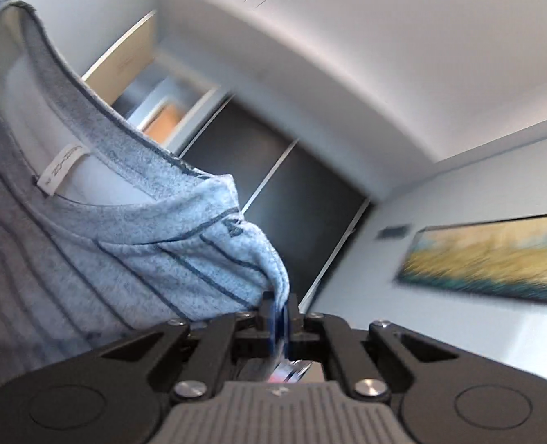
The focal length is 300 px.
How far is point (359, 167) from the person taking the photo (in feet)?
8.54

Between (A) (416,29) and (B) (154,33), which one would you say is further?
(B) (154,33)

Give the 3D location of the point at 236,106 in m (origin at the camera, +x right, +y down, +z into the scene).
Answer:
(-0.340, -1.039, 2.605)

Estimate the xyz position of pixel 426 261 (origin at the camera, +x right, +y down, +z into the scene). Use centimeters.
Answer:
(82.9, 21.3, 150.4)

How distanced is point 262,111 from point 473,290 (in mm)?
2178

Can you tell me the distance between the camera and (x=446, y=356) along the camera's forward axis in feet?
0.21

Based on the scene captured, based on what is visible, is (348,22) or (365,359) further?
(348,22)

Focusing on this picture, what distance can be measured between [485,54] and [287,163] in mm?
1826

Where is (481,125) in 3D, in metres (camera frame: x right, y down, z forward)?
(1.337, -0.634, 1.565)

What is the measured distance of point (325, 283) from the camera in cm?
259.9

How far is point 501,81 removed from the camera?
49.79 inches

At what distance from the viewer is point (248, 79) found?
2496mm

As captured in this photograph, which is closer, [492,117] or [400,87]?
[492,117]

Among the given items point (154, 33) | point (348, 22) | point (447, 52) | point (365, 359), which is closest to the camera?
point (365, 359)

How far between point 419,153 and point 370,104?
50.1 cm

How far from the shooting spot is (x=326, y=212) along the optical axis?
265.0 centimetres

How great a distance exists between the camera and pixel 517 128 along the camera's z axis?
1195 millimetres

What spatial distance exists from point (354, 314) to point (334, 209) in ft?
3.55

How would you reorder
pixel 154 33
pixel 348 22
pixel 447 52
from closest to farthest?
pixel 447 52 → pixel 348 22 → pixel 154 33

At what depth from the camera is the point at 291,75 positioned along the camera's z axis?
2.12 meters

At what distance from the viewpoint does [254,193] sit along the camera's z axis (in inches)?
101.28

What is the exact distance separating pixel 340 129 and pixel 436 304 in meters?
1.61

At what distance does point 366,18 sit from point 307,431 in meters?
2.06
